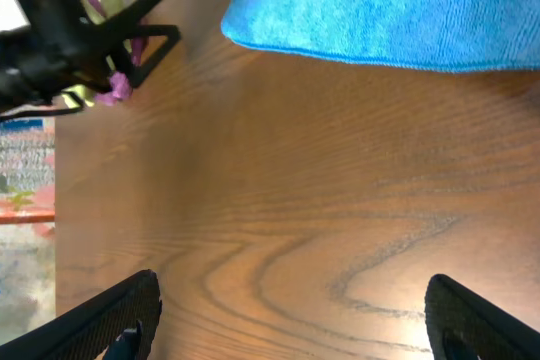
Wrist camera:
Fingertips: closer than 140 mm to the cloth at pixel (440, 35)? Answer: No.
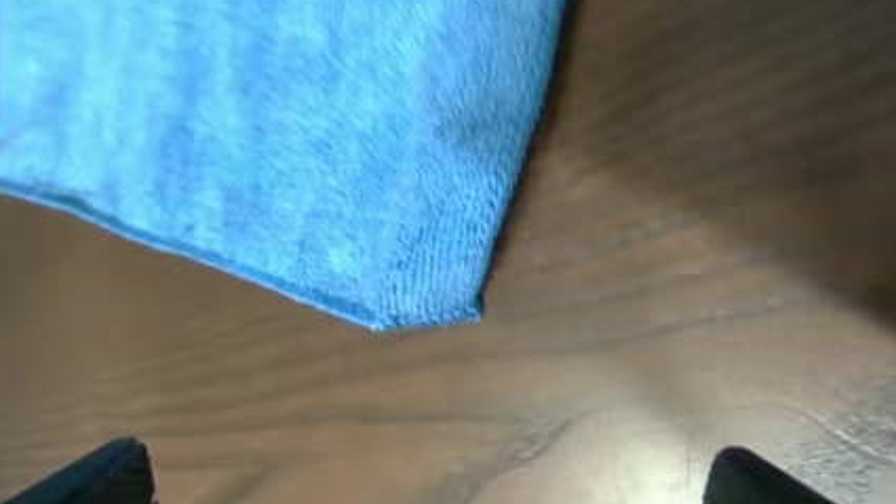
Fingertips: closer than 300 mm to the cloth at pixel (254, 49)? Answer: Yes.
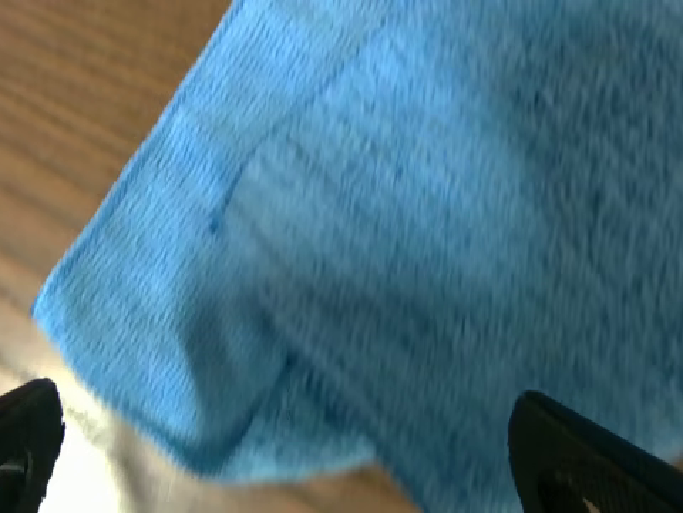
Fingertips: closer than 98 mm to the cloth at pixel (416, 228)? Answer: Yes.
